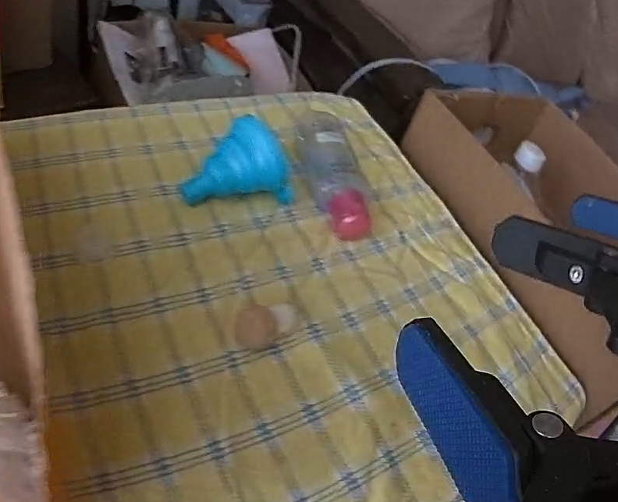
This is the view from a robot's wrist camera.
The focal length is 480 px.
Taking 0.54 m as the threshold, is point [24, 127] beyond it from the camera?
no
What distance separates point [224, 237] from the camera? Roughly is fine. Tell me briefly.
The camera sees point [224, 237] at a depth of 0.33 m.
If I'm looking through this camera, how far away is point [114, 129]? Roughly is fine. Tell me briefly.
Measured from the camera, point [114, 129] is 0.36 m away.
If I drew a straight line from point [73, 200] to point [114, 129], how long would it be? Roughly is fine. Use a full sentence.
The vector from point [73, 200] to point [114, 129] has a length of 0.09 m.
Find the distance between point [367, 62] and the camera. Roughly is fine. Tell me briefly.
The photo places point [367, 62] at a depth of 0.68 m.
